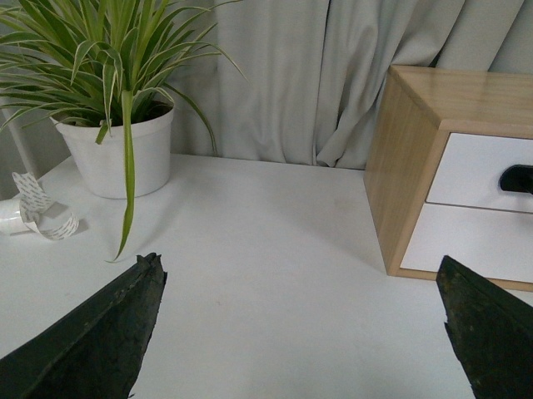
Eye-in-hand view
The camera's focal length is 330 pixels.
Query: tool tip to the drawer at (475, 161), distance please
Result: 297 millimetres
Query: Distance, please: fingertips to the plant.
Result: 383 millimetres
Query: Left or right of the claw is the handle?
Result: right
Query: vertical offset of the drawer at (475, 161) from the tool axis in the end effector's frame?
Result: down 57 millimetres
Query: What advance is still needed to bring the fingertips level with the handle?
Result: 209 millimetres
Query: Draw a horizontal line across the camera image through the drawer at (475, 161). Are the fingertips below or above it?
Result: below
